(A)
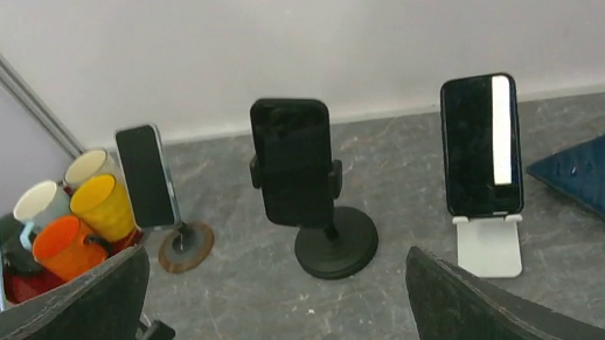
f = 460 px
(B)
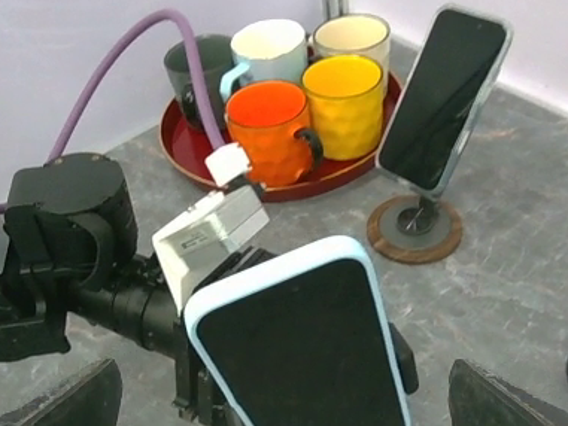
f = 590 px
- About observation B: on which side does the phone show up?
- Right
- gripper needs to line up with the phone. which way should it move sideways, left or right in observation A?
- Right
